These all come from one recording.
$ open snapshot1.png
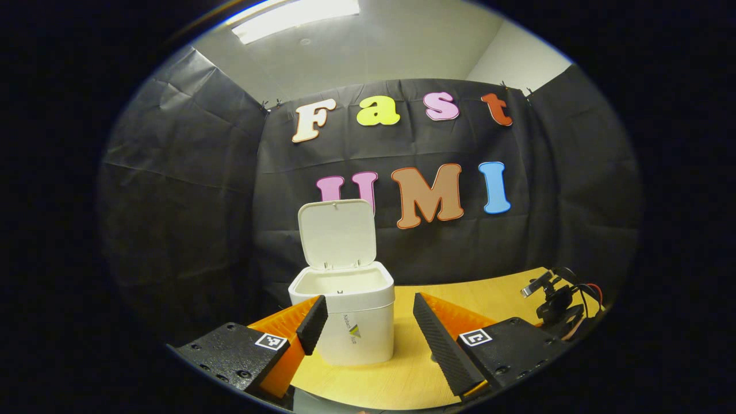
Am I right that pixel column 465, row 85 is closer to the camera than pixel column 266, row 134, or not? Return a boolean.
true
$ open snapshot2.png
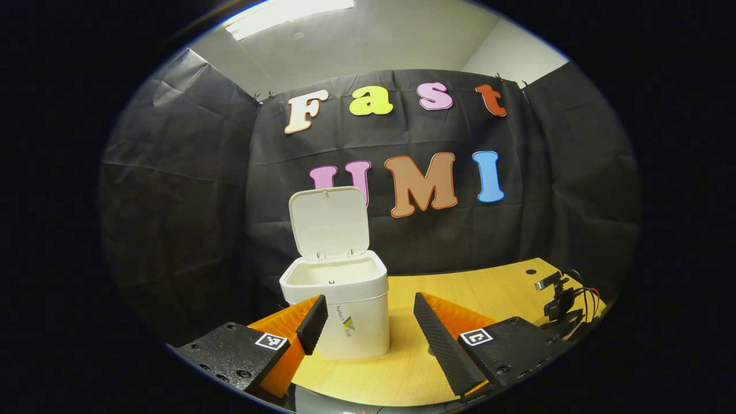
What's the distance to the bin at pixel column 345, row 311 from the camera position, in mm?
277
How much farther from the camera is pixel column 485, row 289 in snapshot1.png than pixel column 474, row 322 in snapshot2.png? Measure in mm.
518
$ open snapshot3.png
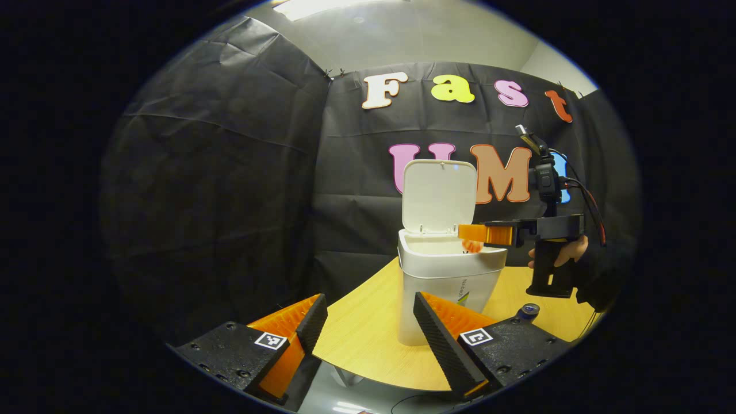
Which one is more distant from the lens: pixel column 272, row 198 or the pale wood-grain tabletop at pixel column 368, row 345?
pixel column 272, row 198
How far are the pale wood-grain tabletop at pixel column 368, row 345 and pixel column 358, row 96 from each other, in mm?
1238
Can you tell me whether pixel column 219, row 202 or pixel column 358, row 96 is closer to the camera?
pixel column 219, row 202
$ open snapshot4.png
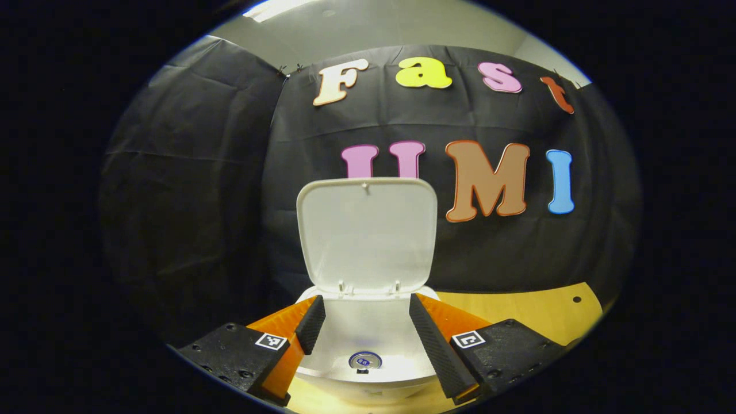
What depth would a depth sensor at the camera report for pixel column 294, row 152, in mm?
742
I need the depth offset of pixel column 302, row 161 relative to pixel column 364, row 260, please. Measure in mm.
490
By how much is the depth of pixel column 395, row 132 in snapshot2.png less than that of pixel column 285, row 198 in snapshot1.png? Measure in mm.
130
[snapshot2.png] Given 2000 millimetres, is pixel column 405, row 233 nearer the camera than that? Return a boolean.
true
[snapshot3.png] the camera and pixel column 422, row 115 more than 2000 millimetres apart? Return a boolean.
false
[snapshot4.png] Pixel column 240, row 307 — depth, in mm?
564
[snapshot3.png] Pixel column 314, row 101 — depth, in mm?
811
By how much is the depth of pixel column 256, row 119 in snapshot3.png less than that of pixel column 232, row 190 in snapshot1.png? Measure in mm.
216
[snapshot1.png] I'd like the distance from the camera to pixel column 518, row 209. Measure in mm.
672
